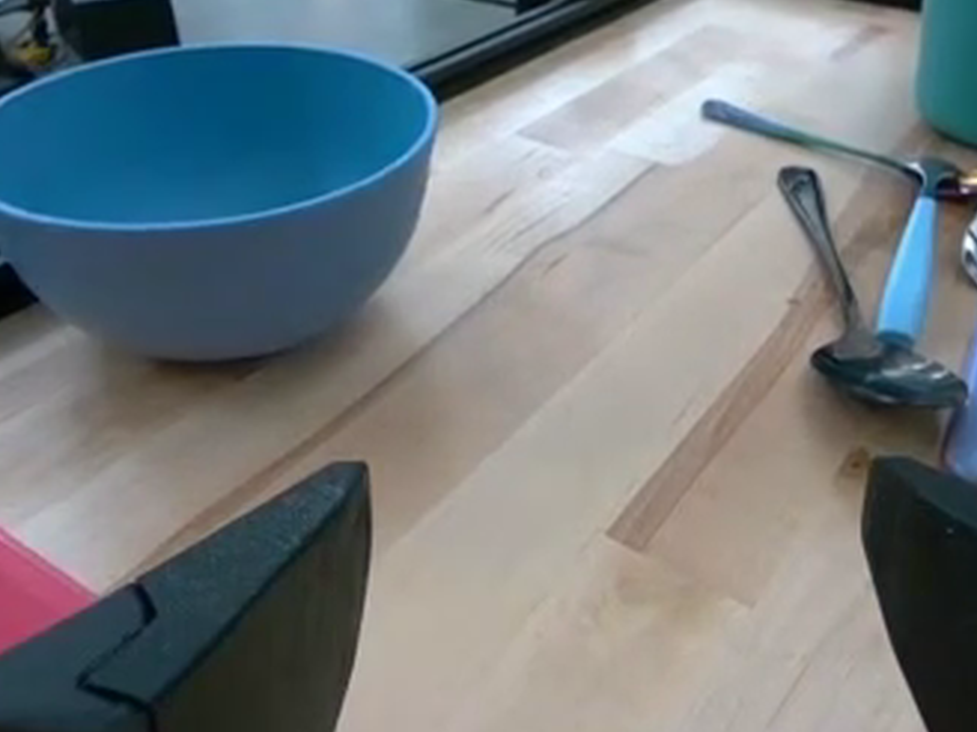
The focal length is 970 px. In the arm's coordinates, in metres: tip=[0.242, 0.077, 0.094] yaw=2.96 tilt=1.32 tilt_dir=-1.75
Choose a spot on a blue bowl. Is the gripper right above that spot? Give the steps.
Blue bowl: pixel (192, 183)
Spot straight below the gripper: below the image
Gap right in the image: about -0.143 m
Gap up in the image: about 0.258 m
Image right, in the arm's axes = (cos(yaw), sin(yaw)) = (cos(2.96), sin(2.96)) = (-0.984, 0.181)
Image up, in the arm's axes = (-sin(yaw), cos(yaw)) = (-0.181, -0.984)
Move = gap right * image right + gap up * image up = -0.143 * (-0.984, 0.181) + 0.258 * (-0.181, -0.984) = (0.094, -0.280) m
New position = tip + move = (0.242, 0.077) + (0.094, -0.280) = (0.336, -0.203) m
Length of the move = sqrt(0.094^2 + (-0.280)^2) = 0.295 m
Lined up (within 0.02 m)? 0.295 >= 0.02, so no
